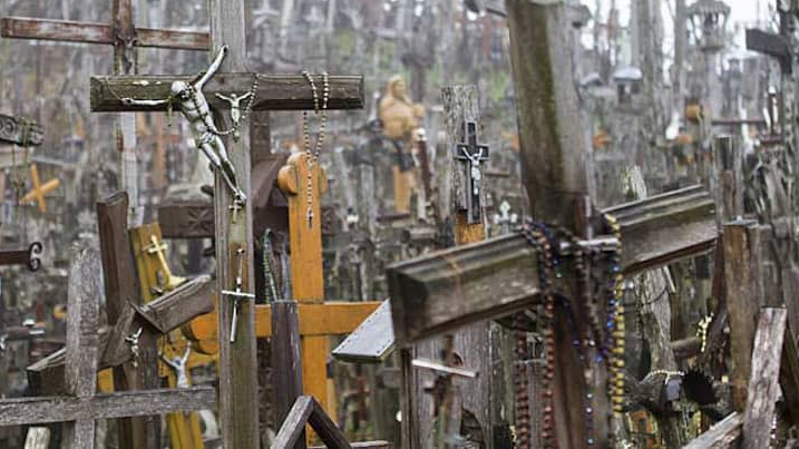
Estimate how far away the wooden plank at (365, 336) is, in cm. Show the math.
Edge pixels: (332, 357), (389, 302)
Physical size ~ 35.5 cm
Apparent size = sqrt((389 - 332)**2 + (357 - 302)**2) = 79 px
Focal length ~ 1370 px
Distance from the camera = focal length * physical size / apparent size = 1370 * 35.5 / 79 = 615.6 cm
